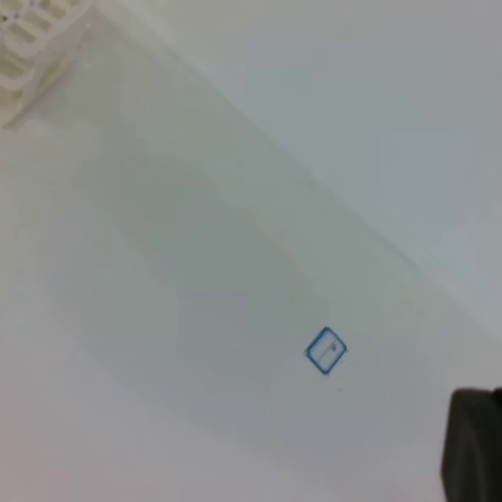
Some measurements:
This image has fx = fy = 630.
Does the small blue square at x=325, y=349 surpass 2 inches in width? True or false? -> false
